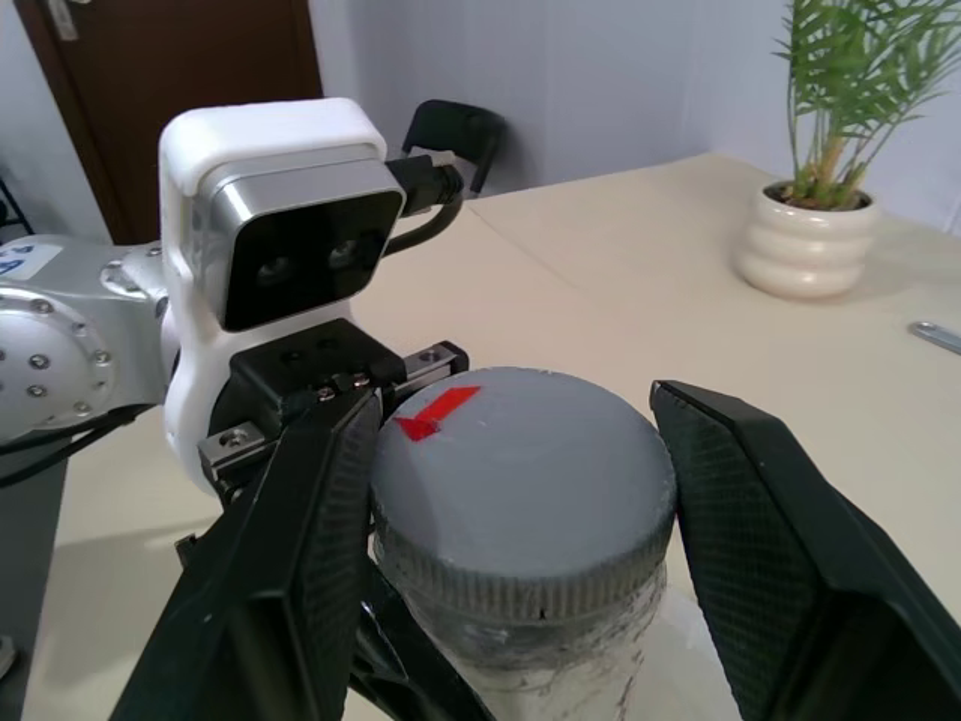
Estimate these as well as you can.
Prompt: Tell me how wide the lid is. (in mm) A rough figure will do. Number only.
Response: 44

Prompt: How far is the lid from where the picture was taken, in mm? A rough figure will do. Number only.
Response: 87

